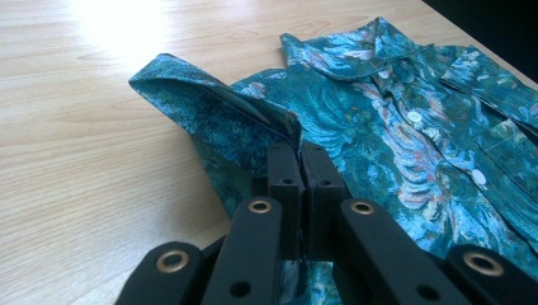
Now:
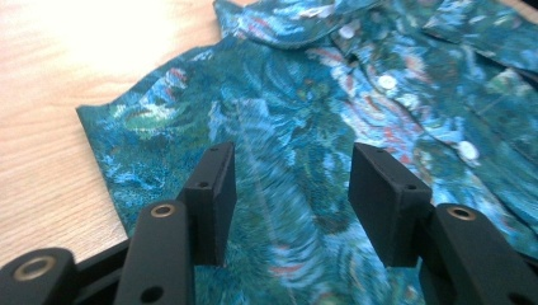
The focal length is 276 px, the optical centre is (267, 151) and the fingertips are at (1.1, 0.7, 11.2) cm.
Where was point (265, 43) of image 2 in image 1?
[323, 73]
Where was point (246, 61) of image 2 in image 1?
[309, 85]
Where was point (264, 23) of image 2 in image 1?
[320, 57]
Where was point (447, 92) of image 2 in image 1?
[461, 130]
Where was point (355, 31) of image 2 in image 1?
[390, 73]
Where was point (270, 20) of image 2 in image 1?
[325, 56]
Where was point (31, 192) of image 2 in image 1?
[144, 162]
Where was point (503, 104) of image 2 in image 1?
[504, 146]
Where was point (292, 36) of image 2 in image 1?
[342, 70]
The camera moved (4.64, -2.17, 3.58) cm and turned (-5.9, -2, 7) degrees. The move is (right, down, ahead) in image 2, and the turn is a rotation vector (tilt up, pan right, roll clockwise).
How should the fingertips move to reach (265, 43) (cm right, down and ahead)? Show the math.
Same point in image 1: (323, 73)
Lens distortion: small
Without the rotation = (323, 73) rotated by (5.9, 2, -7) degrees = (323, 33)
Parallax in x = 323 - 265 = 58 px
Pixels from centre = 323 - 267 = 56 px
Depth = (focal length · move right - pixels from centre · move ahead) / parallax = (276 · 4.64 - 56 · 3.58) / 58 = (1280.64 - 200.48) / 58 = 1080.16 / 58 = 18.6 cm
Right of the camera = (x - centre x) · depth / focal length = (265 - 267) · 18.6 / 276 = -0.1 cm
Down from the camera = (y - centre y) · depth / focal length = (43 - 151) · 18.6 / 276 = -7.3 cm
From the fingertips = (right, down, depth) - fingertips = (-0.1, -7.3, 18.6) - (1.1, 0.7, 11.2) = (-1.2, -8.0, 7.4) cm
Between the fingers? no
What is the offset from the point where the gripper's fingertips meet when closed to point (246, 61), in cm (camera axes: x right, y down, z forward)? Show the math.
Same point in image 1: (309, 85)
Lens distortion: small
Without the rotation = (309, 85) rotated by (5.9, 2, -7) degrees = (310, 48)
Parallax in x = 310 - 246 = 64 px
Pixels from centre = 310 - 267 = 43 px
Depth = (focal length · move right - pixels from centre · move ahead) / parallax = (276 · 4.64 - 43 · 3.58) / 64 = (1280.64 - 153.94) / 64 = 1126.7 / 64 = 17.6 cm
Right of the camera = (x - centre x) · depth / focal length = (246 - 267) · 17.6 / 276 = -1.3 cm
Down from the camera = (y - centre y) · depth / focal length = (61 - 151) · 17.6 / 276 = -5.7 cm
From the fingertips = (right, down, depth) - fingertips = (-1.3, -5.7, 17.6) - (1.1, 0.7, 11.2) = (-2.4, -6.4, 6.4) cm
Between the fingers? no
